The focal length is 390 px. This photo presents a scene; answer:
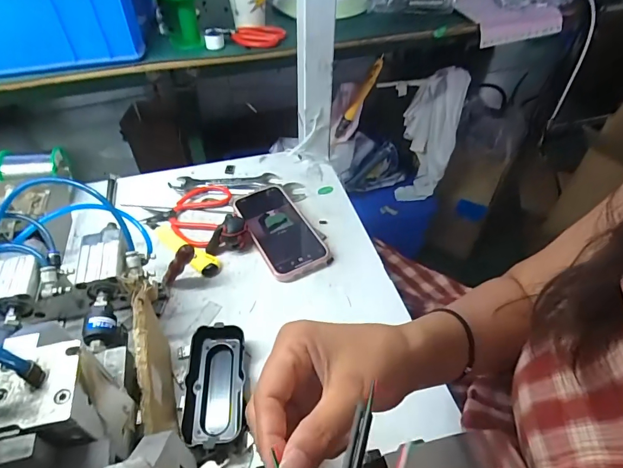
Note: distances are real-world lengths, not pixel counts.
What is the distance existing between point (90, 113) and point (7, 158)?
1.353 metres

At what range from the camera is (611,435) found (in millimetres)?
218

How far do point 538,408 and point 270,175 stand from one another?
1.429ft

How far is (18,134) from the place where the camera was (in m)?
1.687

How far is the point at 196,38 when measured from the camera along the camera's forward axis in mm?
588

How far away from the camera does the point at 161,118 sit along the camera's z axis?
1.451m

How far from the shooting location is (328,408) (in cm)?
19.4

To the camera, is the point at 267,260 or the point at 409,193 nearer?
the point at 267,260

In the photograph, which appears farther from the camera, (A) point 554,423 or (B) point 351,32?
(B) point 351,32

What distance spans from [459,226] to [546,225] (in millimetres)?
318

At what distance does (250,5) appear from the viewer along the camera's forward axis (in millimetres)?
610

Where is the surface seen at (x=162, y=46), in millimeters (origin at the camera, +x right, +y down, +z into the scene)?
(-232, -291, 584)

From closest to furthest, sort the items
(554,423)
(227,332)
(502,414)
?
(554,423)
(502,414)
(227,332)

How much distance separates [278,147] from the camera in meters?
0.960

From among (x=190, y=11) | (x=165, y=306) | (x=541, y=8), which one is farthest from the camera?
(x=541, y=8)

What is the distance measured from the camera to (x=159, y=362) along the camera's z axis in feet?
1.177

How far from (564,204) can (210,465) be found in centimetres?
104.2

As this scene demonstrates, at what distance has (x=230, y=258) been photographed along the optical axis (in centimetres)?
47.8

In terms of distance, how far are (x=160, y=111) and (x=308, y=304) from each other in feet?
4.283

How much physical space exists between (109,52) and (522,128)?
3.302 ft

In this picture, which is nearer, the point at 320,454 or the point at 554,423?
the point at 320,454

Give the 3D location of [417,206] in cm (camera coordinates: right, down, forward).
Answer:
(28.9, -7.6, 109.4)

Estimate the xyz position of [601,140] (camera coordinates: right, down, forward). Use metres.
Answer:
(0.601, -0.196, 0.858)
